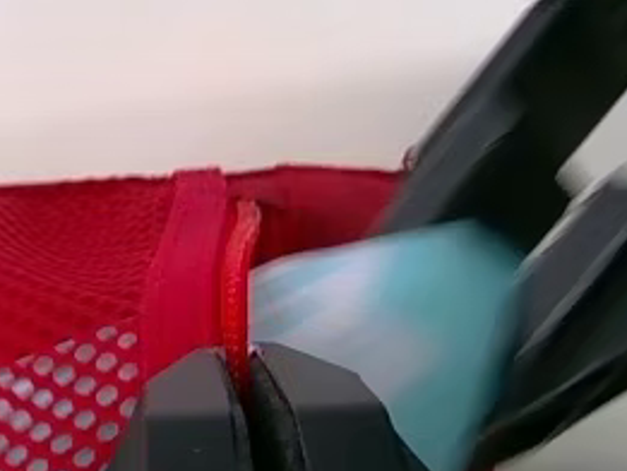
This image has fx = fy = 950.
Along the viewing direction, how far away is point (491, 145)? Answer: 14.0 centimeters
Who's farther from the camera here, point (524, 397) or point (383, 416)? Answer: Point (524, 397)
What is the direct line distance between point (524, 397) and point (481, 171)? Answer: 3.4 centimeters
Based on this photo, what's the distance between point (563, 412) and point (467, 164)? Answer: 3.8 centimeters
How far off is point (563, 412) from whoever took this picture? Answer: 12.2 centimeters
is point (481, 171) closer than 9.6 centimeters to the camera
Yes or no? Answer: No
